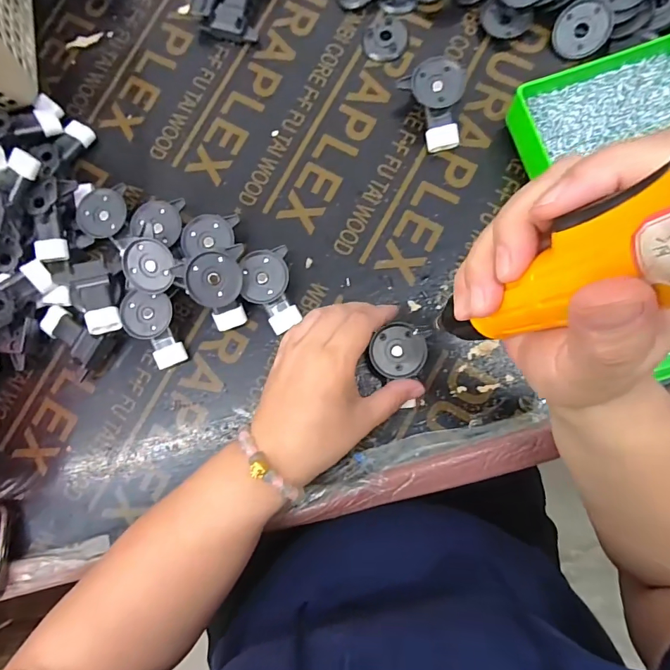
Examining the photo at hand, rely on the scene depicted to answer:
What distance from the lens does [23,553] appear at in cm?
32.7

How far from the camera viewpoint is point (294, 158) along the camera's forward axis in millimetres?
385

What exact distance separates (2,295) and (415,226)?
34.4 centimetres

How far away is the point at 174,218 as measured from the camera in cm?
35.0

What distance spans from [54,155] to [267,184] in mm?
191

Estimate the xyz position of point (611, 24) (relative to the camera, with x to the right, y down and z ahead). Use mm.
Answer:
(230, -257, 379)

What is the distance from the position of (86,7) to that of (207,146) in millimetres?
196

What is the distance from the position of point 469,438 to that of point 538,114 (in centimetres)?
26.9

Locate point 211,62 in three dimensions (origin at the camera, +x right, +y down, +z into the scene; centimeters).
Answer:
(-11.8, -25.8, 40.3)

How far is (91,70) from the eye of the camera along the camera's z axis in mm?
404

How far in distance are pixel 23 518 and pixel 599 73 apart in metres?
0.608

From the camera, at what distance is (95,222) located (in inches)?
13.79

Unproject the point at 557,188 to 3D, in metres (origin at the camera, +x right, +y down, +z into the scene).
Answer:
(0.081, -0.052, 0.160)

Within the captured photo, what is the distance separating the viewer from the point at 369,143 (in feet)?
1.265

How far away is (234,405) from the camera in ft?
1.136

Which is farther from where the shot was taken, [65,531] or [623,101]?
[623,101]

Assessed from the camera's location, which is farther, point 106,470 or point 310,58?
point 310,58

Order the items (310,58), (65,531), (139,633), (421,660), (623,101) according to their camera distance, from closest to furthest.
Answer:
(421,660), (139,633), (65,531), (623,101), (310,58)

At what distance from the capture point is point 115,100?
396 millimetres

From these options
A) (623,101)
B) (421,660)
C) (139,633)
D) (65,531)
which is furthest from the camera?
(623,101)

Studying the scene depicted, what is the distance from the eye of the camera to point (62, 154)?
1.200ft

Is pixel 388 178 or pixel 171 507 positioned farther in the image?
pixel 388 178

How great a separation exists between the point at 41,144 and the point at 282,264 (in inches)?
9.83
